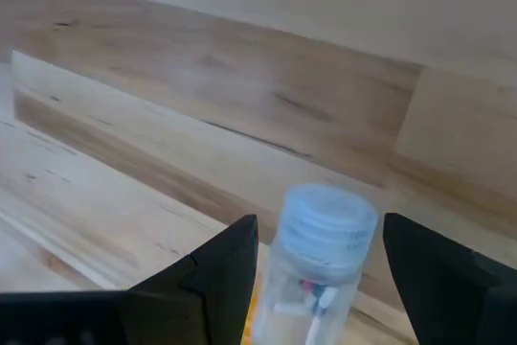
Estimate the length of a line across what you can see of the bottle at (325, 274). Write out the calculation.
Physical span ≈ 3.8 cm
Opposite edges: (270, 258), (357, 284)
Span in the image = √((357 − 270)² + (284 − 258)²) = 91 px
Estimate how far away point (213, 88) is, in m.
0.130
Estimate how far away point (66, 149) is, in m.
0.183
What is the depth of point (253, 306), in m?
0.145
